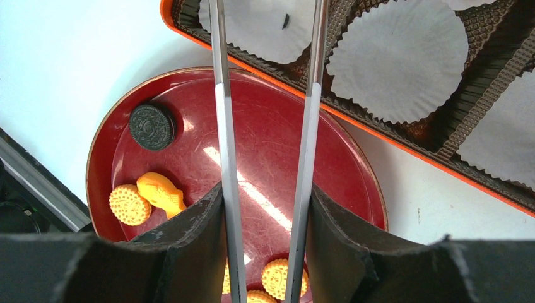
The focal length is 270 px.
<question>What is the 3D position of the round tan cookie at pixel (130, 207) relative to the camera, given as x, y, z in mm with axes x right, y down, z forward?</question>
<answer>(-150, 61, 292)</answer>
